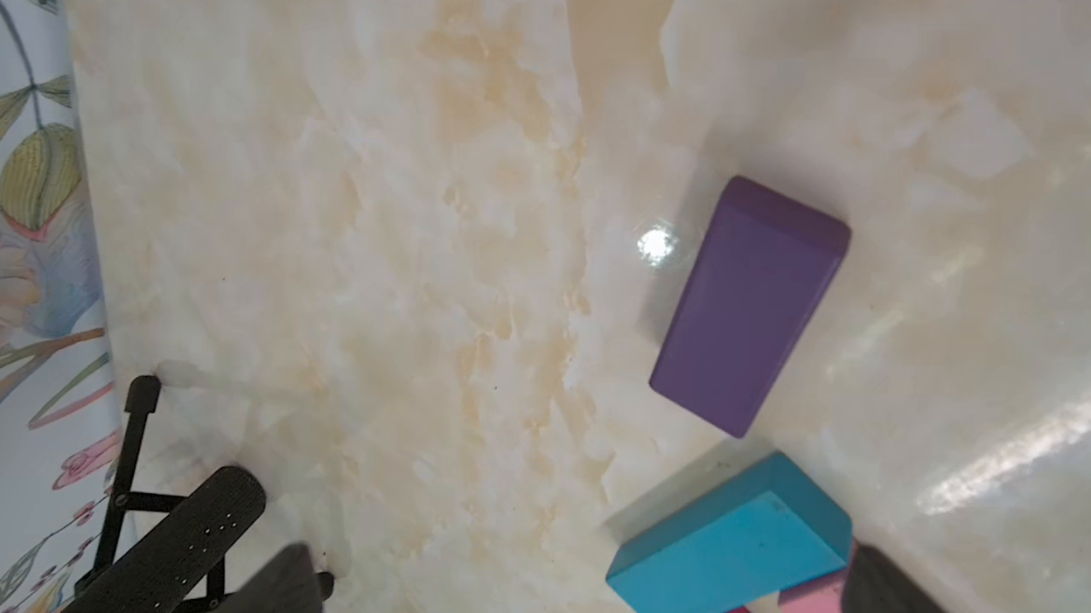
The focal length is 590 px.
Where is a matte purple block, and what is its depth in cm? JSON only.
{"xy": [775, 247], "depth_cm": 13.1}
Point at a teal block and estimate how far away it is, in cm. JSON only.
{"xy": [763, 535], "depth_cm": 17.0}
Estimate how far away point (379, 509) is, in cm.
30.8
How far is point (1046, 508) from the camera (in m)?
0.14
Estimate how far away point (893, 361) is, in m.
0.14
